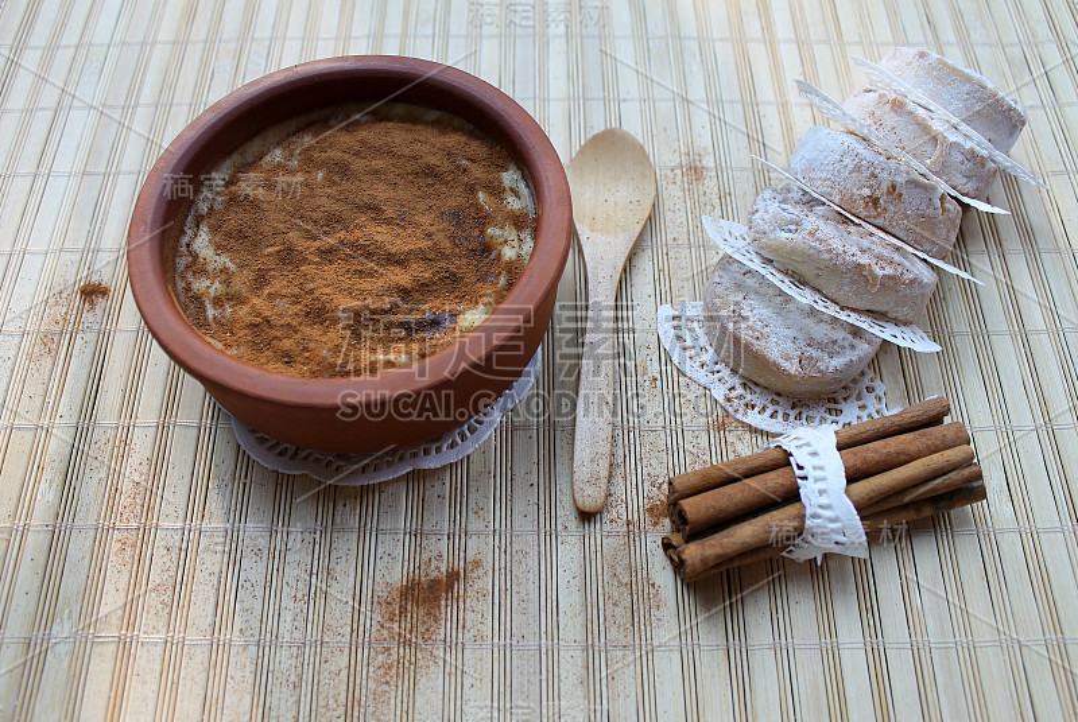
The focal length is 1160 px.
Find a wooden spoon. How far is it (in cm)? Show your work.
Location: (605, 255)
Endpoints: (586, 511), (616, 128)
Apparent size = sqrt((616 - 586)**2 + (511 - 128)**2) = 384 px
Actual size ~ 12.4 cm
Depth = focal length * actual size / apparent size = 1160 * 12.4 / 384 = 37.5 cm
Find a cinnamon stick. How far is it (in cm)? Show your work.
Location: (873, 509)
Endpoints: (666, 552), (981, 477)
Apparent size = sqrt((981 - 666)**2 + (552 - 477)**2) = 324 px
Actual size ~ 9.0 cm
Depth = focal length * actual size / apparent size = 1160 * 9.0 / 324 = 32.2 cm
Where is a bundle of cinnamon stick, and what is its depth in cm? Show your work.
Location: (774, 508)
Endpoints: (663, 538), (970, 449)
Apparent size = sqrt((970 - 663)**2 + (538 - 449)**2) = 320 px
Actual size ~ 8.9 cm
Depth = focal length * actual size / apparent size = 1160 * 8.9 / 320 = 32.3 cm
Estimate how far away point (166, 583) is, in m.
0.322
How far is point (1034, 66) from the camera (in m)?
0.427
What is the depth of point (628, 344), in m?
0.362
